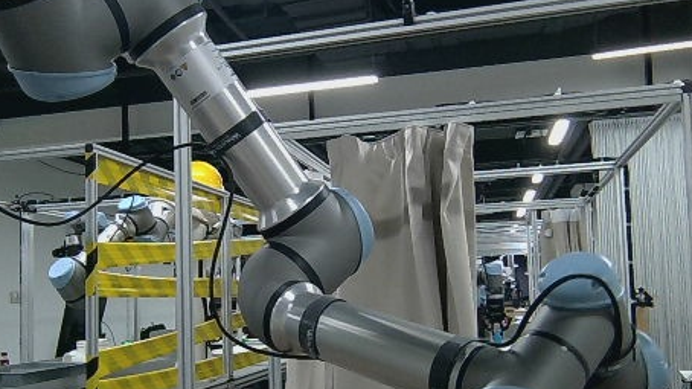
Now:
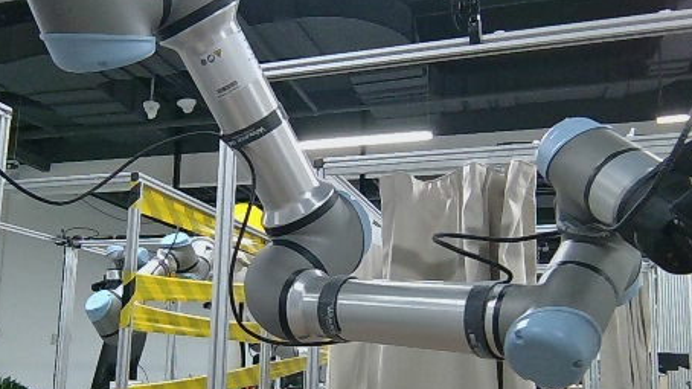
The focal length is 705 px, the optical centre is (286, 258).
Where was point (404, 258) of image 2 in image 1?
hidden
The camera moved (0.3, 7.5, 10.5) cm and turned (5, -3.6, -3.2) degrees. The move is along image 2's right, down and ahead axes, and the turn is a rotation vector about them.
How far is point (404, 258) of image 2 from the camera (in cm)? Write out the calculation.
Match in image 1: hidden, so can't triangulate
Depth ≈ 197.5 cm
